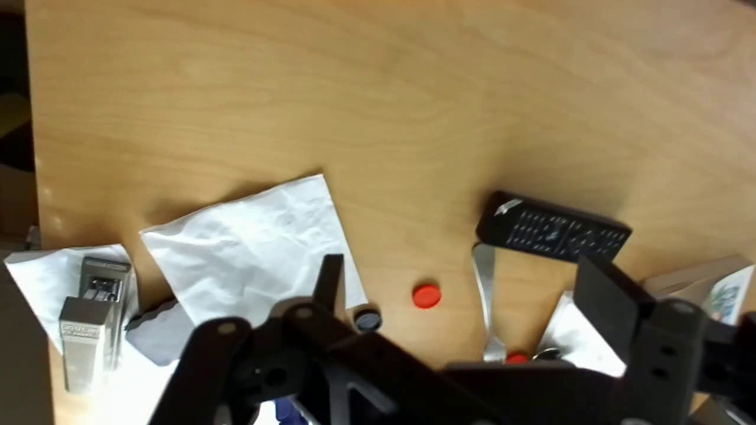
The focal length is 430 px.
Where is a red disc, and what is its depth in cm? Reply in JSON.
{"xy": [427, 296], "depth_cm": 47.1}
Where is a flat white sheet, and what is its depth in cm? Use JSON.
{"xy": [247, 242], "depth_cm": 40.0}
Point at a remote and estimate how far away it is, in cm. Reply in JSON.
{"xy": [553, 227], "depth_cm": 42.7}
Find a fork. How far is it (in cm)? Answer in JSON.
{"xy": [487, 300], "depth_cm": 48.6}
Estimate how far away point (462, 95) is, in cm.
36.8
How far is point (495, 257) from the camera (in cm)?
46.7
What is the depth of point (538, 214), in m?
0.416
